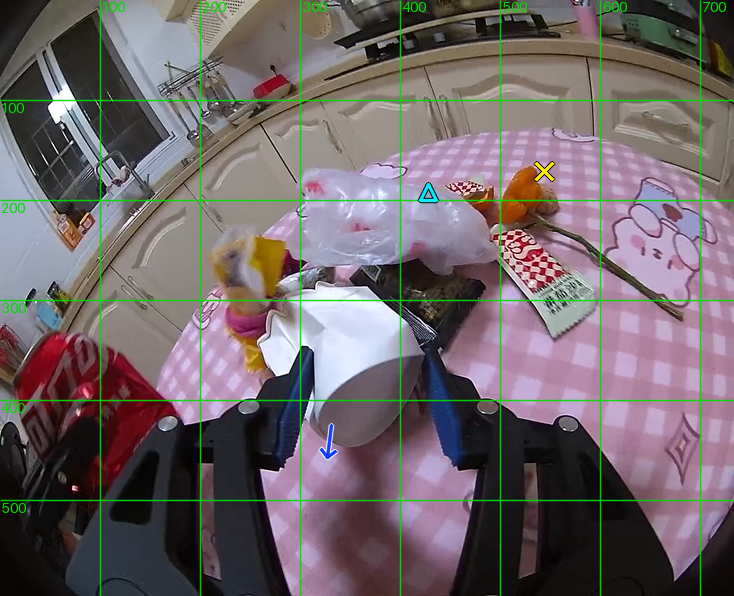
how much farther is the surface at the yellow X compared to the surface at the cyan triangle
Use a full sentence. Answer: The additional distance from the camera to the surface at the yellow X, beyond the surface at the cyan triangle, is 63 millimetres.
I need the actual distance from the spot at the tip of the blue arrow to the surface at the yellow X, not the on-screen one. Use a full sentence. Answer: The spot at the tip of the blue arrow and the surface at the yellow X are 260 millimetres apart.
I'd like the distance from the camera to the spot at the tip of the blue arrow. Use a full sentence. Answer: The camera sees the spot at the tip of the blue arrow at a depth of 121 millimetres.
